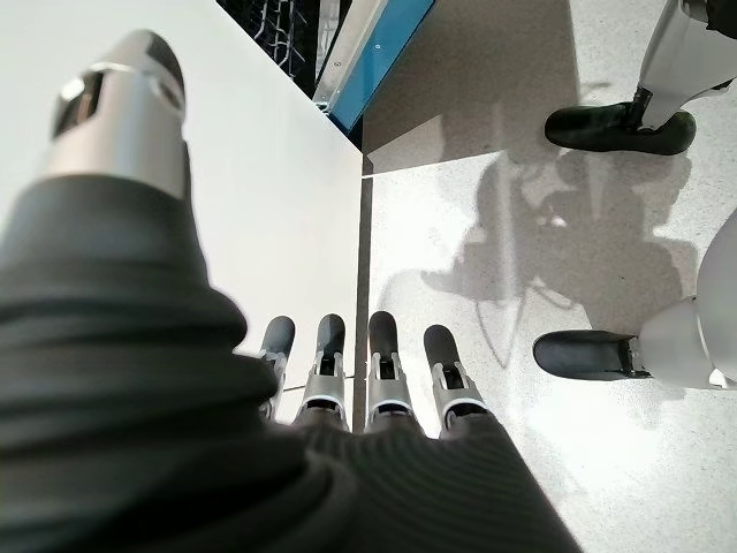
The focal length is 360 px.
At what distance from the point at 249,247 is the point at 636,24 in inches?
25.90

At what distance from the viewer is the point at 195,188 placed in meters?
0.333

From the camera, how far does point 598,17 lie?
57.6cm

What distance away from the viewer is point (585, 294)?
511 millimetres

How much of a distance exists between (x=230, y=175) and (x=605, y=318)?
513 mm

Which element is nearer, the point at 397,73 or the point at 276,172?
the point at 276,172

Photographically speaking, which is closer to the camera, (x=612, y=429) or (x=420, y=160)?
(x=612, y=429)

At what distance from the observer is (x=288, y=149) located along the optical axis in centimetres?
45.8

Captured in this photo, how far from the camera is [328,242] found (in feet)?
1.727

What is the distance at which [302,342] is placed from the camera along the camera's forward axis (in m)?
0.451

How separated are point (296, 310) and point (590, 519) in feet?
1.423

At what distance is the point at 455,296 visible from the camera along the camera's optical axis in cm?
58.1

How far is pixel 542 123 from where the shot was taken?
582mm

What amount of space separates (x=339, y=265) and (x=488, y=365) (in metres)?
0.264

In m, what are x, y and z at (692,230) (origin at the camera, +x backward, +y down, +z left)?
(-0.478, -0.035, -0.450)

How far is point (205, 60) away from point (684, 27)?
436 mm

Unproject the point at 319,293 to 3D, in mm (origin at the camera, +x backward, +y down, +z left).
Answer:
(-495, 49, 35)

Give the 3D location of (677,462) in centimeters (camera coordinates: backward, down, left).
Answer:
(-43.9, 24.4, -39.7)

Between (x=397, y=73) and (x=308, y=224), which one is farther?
(x=397, y=73)

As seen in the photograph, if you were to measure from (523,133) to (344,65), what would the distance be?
0.320 meters

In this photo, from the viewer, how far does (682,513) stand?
0.425 m
